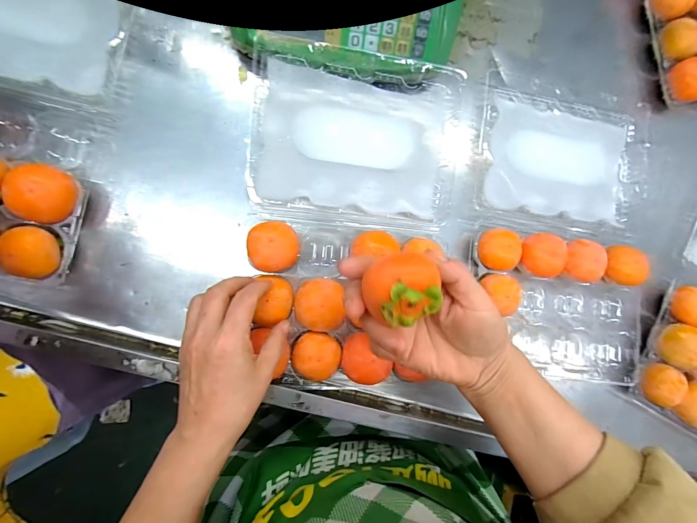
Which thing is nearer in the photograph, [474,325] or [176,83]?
[474,325]

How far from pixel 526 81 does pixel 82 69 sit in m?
0.50

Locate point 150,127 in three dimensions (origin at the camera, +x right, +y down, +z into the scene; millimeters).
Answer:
(-212, -143, 357)

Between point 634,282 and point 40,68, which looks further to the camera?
point 634,282

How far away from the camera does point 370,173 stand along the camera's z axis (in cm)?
37.9

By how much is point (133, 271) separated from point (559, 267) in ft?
1.52

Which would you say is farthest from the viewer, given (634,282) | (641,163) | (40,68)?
(641,163)

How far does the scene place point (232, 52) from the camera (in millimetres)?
367

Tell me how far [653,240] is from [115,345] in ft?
2.14

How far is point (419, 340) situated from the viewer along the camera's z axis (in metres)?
0.26

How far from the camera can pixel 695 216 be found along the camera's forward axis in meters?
0.44

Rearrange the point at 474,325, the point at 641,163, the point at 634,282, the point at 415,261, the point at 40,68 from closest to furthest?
the point at 415,261
the point at 474,325
the point at 40,68
the point at 634,282
the point at 641,163

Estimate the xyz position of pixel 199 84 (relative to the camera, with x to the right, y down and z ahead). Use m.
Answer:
(-0.165, -0.196, 0.368)

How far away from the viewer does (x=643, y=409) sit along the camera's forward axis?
42.0 cm

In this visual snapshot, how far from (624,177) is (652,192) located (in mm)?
50

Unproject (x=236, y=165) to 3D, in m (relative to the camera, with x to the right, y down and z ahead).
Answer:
(-0.123, -0.106, 0.368)

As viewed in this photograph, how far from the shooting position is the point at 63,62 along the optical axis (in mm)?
336

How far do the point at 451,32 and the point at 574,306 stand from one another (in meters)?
0.35

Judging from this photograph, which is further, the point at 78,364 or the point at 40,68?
the point at 78,364

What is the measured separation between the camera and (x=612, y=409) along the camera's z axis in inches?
16.48

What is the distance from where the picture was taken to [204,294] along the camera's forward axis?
0.29 metres

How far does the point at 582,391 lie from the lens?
411 mm

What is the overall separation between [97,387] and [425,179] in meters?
0.50
